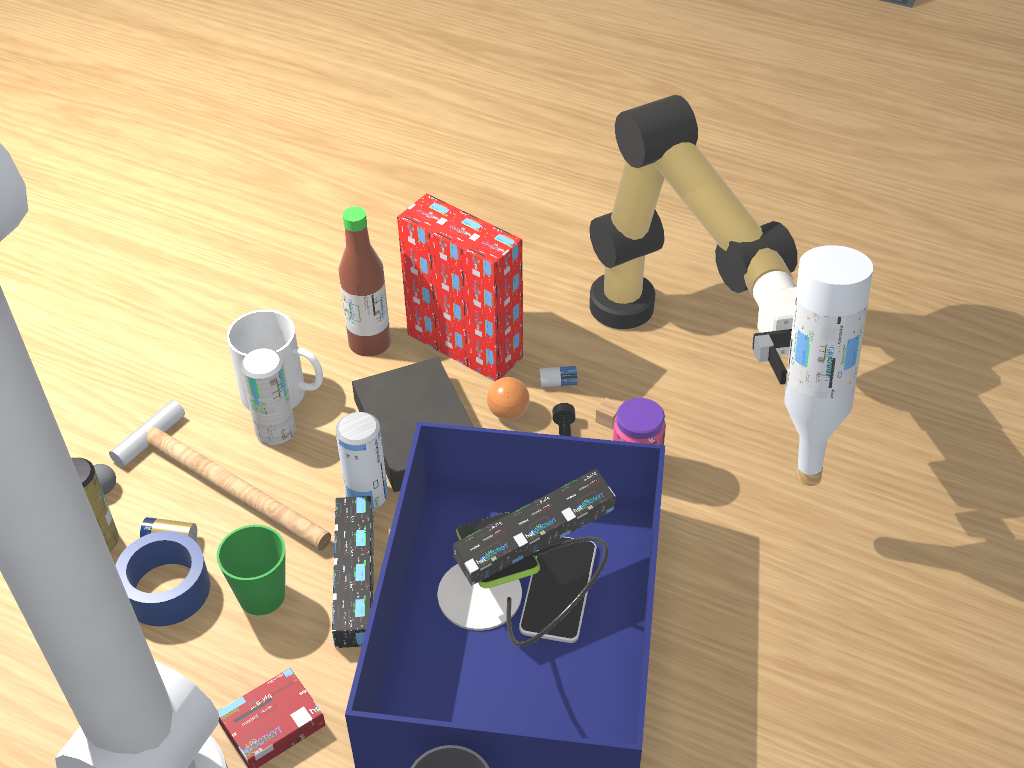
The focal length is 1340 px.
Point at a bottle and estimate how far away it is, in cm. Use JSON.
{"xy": [825, 348], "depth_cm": 143.6}
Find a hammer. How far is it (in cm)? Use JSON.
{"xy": [214, 474], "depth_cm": 169.8}
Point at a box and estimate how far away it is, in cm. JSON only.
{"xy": [533, 526], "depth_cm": 152.3}
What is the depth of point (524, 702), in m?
1.50
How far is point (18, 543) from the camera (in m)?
1.04
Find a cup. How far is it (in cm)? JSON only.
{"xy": [254, 560], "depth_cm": 159.4}
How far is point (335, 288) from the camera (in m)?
1.97
